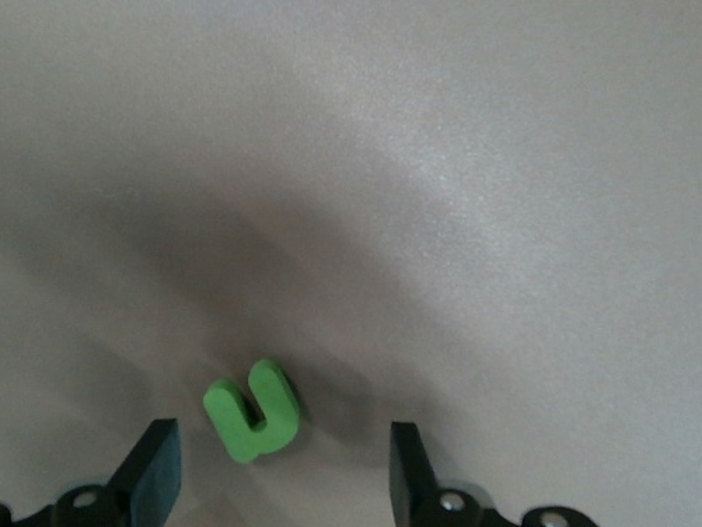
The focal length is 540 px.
Depth of the surface at x=21, y=426 from the viewer? -> 6.3 inches.
What distance separates the surface at x=505, y=121 from the camera? -> 6.1 inches.
Now find how far the surface at x=408, y=474 is from the surface at x=308, y=390. -> 1.8 inches.
The surface at x=156, y=352 is how far from the camera? -> 6.2 inches.
How far is the surface at x=351, y=267 from where the picture was taken? -> 6.2 inches.
Which of these two is further from the camera: the surface at x=308, y=390, the surface at x=408, y=474? -> The surface at x=308, y=390.
Camera distance of the surface at x=126, y=37? -> 5.7 inches.
